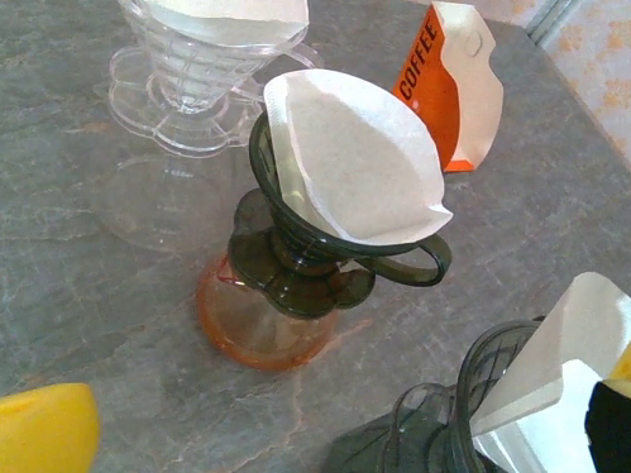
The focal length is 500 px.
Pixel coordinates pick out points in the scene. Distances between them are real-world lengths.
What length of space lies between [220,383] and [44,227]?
6.46 inches

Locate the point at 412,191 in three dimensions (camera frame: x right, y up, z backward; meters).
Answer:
(0.049, 0.023, -0.249)

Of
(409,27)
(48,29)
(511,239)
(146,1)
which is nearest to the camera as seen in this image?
(146,1)

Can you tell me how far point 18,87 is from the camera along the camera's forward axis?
40.7 centimetres

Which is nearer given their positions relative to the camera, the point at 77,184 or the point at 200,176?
the point at 77,184

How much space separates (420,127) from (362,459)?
0.615 ft

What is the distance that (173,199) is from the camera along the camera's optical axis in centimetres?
40.2

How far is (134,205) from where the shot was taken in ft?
1.27

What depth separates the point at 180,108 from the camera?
29.7 centimetres

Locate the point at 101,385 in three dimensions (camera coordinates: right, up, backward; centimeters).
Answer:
(-13.0, -9.1, -30.9)

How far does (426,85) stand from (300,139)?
1.084 feet

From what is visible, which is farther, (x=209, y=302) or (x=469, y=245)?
(x=469, y=245)

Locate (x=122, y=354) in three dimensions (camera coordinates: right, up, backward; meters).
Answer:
(-0.124, -0.075, -0.324)

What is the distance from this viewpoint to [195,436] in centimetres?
31.2

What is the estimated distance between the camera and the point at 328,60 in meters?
0.59

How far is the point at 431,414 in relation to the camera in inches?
9.72

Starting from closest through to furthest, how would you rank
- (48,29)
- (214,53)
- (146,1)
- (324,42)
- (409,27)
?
(146,1) → (214,53) → (48,29) → (324,42) → (409,27)

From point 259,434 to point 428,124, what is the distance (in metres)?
0.38

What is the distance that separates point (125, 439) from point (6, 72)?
31.3 cm

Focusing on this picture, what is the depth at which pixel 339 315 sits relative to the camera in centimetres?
39.8

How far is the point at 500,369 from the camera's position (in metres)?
0.23

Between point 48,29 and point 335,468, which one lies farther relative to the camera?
point 48,29

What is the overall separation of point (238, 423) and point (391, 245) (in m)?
0.18
